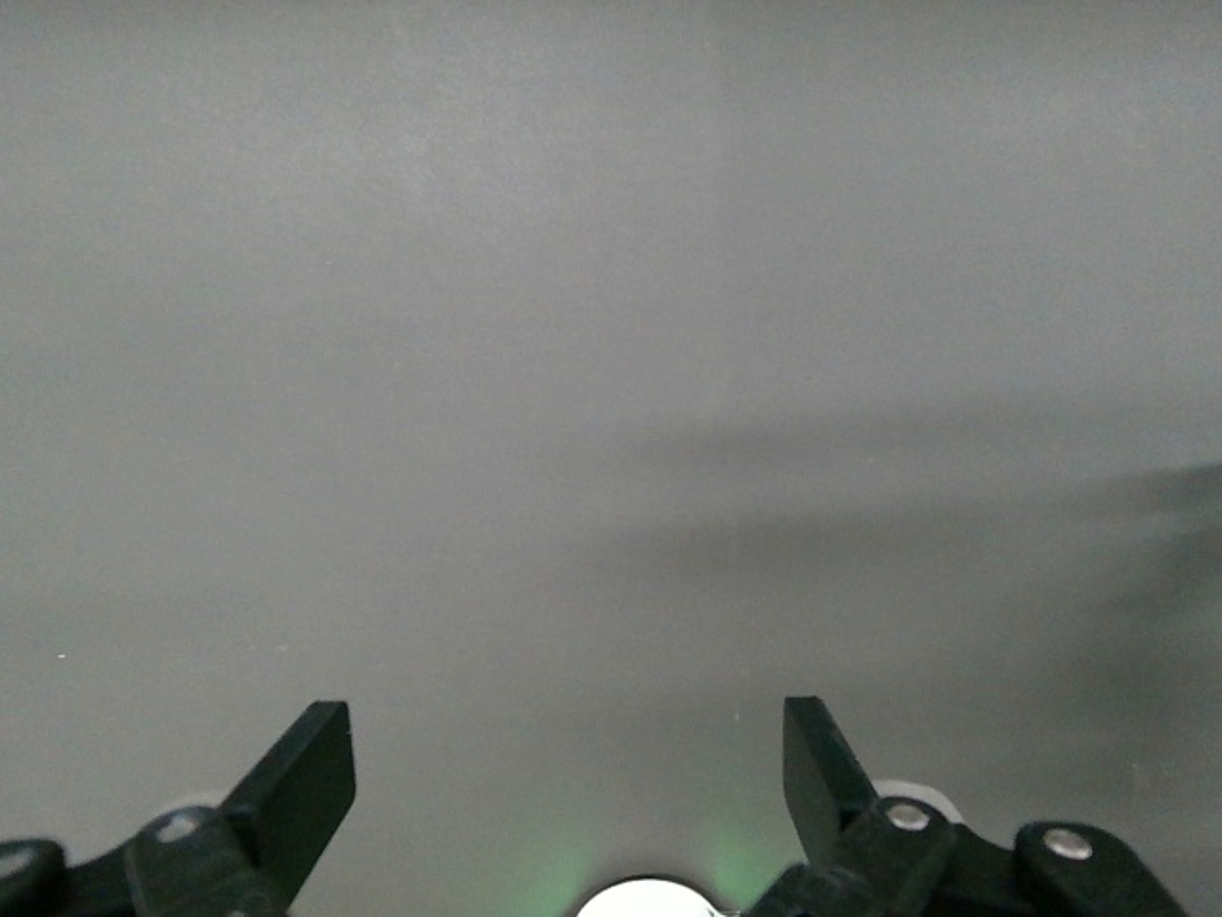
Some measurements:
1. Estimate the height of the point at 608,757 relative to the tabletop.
0.000 m
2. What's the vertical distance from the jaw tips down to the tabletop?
0.413 m
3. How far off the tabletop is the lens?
0.555 m
